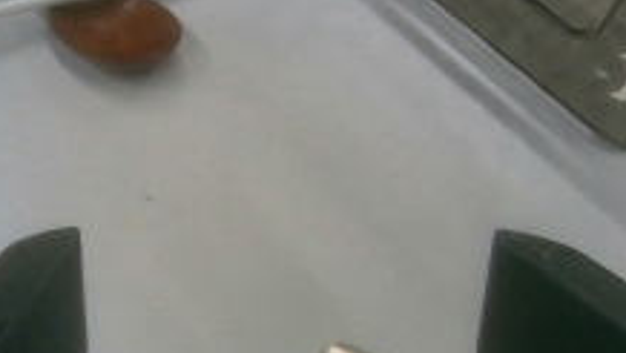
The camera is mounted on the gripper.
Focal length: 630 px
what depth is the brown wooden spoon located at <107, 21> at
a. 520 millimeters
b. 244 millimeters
b. 244 millimeters
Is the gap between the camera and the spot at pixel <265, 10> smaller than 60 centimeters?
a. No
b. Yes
b. Yes
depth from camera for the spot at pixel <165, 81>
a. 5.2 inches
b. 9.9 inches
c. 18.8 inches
b. 9.9 inches
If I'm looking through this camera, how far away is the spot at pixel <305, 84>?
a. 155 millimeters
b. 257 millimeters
b. 257 millimeters
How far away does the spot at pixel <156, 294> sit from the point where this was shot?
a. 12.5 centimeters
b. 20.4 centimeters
b. 20.4 centimeters
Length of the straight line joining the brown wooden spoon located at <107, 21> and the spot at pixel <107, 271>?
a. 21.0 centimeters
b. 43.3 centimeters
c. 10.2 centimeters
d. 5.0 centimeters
c. 10.2 centimeters
